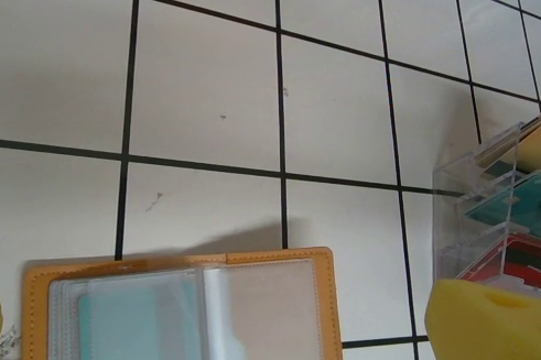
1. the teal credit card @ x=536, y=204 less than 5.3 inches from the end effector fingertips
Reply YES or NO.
NO.
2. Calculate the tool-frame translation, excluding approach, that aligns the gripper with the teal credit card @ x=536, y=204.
Right 8.7 inches, then down 3.8 inches.
